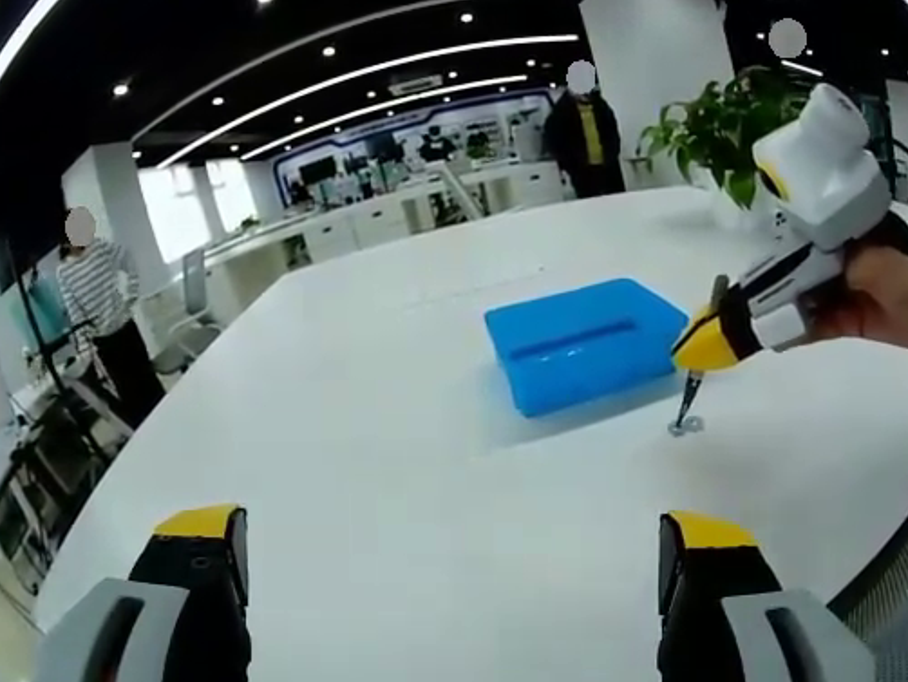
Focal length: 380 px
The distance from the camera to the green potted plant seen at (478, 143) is 466.8cm.
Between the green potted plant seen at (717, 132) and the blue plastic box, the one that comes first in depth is the blue plastic box.
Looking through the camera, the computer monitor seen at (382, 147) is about 479.6cm away.
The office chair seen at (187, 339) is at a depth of 179.7cm.
